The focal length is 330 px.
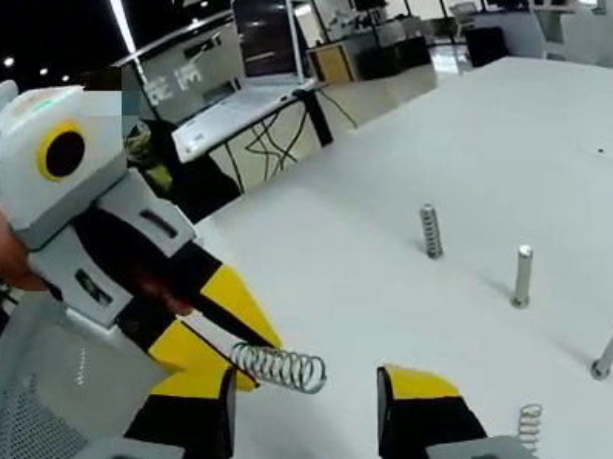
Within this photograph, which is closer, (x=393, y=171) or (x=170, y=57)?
(x=393, y=171)

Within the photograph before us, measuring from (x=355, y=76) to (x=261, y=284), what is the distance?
16.031 ft

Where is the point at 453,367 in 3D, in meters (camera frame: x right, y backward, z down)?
(0.110, -0.211, 0.103)

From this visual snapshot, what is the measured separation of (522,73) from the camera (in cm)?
68.9

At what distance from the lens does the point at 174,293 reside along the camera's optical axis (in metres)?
0.166

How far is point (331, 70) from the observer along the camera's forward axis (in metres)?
4.839

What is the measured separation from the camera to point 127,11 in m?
3.490

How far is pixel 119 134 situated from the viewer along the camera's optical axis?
0.474ft

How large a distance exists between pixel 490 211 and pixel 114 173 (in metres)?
0.359

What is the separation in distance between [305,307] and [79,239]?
9.04 inches

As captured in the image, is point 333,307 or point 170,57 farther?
point 170,57

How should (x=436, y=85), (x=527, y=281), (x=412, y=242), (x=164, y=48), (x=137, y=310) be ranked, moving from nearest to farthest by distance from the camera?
(x=137, y=310), (x=527, y=281), (x=412, y=242), (x=436, y=85), (x=164, y=48)

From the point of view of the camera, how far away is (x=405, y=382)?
8.7 centimetres

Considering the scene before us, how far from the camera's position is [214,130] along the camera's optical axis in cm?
55.5

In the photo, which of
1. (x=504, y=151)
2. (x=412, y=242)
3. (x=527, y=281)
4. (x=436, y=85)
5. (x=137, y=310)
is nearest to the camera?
(x=137, y=310)

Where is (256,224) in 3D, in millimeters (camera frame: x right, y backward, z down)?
(-78, -507, -8)

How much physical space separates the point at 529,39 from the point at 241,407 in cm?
474.8

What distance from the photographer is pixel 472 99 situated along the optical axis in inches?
24.81

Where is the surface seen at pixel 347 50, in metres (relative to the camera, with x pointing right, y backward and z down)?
(0.629, -4.396, -2.720)

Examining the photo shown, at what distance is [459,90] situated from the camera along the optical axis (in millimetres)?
710

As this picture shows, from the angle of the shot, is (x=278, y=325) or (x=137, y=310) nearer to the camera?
(x=137, y=310)

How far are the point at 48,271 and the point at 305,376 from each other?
133mm

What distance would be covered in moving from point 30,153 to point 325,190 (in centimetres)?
44.0
